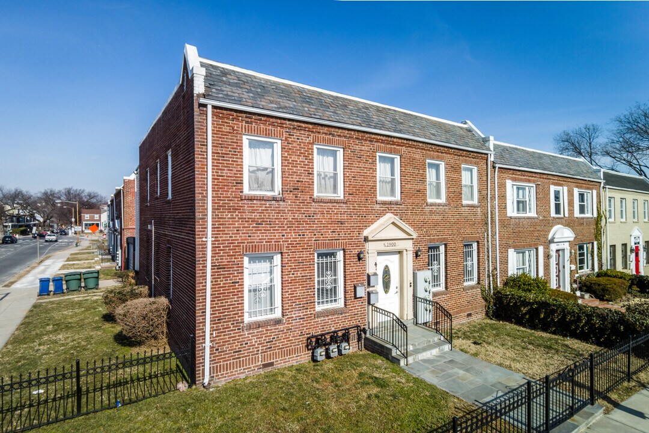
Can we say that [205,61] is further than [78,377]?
Yes

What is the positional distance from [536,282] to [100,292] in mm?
22015

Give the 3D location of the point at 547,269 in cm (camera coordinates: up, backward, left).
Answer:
(-267, -1634, -1117)

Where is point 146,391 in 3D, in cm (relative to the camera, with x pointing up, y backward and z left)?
(-396, -737, 403)

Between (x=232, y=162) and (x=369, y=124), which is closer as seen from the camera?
(x=232, y=162)

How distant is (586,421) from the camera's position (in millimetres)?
6250

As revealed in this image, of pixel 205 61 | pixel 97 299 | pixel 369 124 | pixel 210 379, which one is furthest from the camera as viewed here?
pixel 97 299

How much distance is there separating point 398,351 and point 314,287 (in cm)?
287

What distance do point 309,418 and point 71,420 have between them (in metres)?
4.50

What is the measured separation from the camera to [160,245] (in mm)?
11992

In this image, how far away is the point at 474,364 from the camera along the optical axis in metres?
8.80

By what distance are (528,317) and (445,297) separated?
3.35 metres

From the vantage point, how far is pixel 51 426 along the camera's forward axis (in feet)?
19.6

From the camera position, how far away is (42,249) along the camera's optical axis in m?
43.7

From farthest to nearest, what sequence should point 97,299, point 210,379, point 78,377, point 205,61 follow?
point 97,299 > point 205,61 > point 210,379 > point 78,377

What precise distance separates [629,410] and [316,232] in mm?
7880

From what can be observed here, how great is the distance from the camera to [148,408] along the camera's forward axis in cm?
657

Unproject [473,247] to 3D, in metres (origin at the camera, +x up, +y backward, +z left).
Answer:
(-1.28, -13.47, -6.17)

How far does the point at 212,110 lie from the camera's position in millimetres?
7820

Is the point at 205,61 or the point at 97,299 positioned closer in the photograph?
the point at 205,61

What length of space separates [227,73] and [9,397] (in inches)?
361

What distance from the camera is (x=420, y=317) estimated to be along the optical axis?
36.4 feet

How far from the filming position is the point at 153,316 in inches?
378
